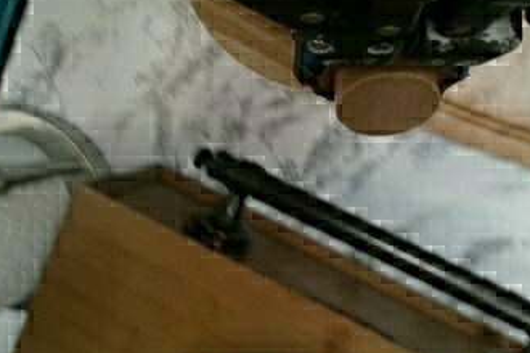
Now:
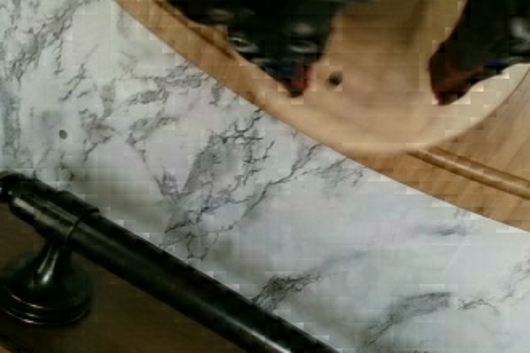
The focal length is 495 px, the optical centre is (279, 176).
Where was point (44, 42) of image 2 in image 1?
[197, 66]
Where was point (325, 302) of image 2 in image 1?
hidden
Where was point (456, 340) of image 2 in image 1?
[522, 275]
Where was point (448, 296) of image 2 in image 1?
[512, 237]
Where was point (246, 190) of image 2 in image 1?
[352, 168]
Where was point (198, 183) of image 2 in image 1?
[314, 165]
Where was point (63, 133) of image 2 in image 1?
[207, 135]
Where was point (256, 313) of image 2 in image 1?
[389, 236]
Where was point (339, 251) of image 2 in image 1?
[427, 210]
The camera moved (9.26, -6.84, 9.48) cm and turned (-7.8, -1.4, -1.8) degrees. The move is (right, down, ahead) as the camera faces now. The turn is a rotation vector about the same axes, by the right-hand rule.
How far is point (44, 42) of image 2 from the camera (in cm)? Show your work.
Match in image 1: (197, 66)
Lens distortion: small
With the camera's turn undone = (197, 66) rotated by (7.8, 1.4, 1.8) degrees = (211, -9)
Shift in x = 211 - 44 = 167 px
Pixels from centre = 211 - 279 = -68 px
Depth = (focal length * move right - pixels from centre * move ahead) / shift = (495 * 9.26 - (-68) * 9.48) / 167 = (4583.7 - (-644.64)) / 167 = 5228.34 / 167 = 31.3 cm
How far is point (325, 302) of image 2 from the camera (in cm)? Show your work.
Match in image 1: hidden, so can't triangulate
Estimated depth: about 31.5 cm
